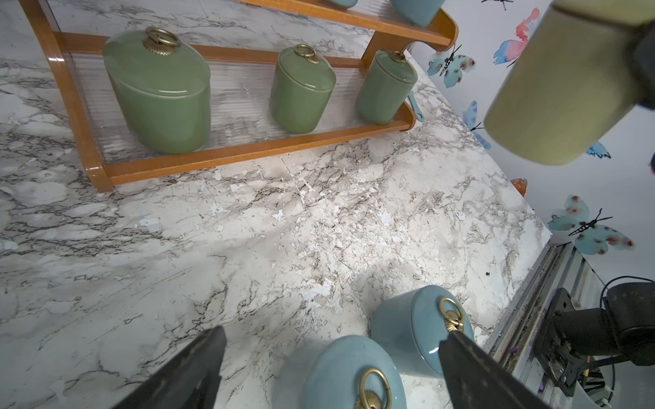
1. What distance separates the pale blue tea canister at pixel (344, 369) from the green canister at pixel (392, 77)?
Approximately 36.3 cm
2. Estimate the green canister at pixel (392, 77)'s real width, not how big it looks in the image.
Approximately 7.4 cm
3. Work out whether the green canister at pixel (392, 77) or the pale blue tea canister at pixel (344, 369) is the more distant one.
The green canister
